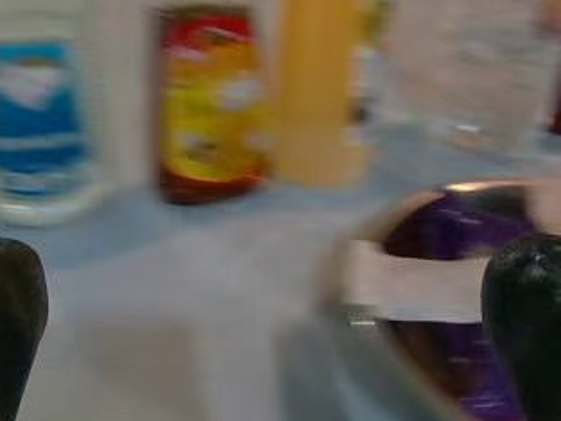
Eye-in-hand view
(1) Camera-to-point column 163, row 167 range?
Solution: roughly 12.7 inches
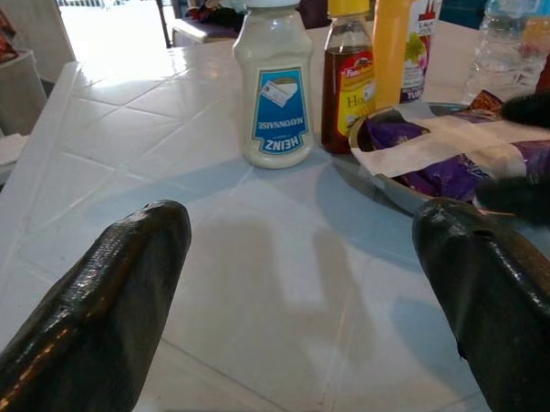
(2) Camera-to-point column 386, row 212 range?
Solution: roughly 10.3 inches
